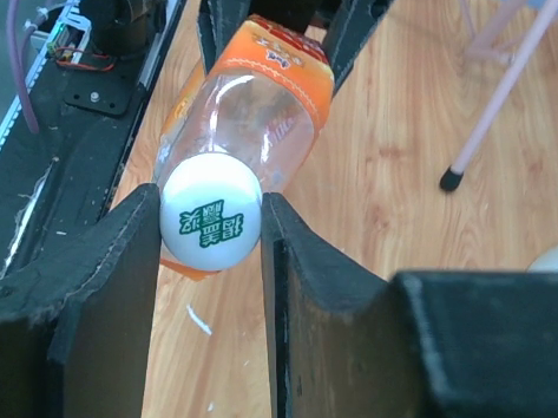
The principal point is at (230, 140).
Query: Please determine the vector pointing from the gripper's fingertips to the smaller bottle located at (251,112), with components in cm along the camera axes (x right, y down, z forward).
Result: (1.3, -2.7, 2.3)
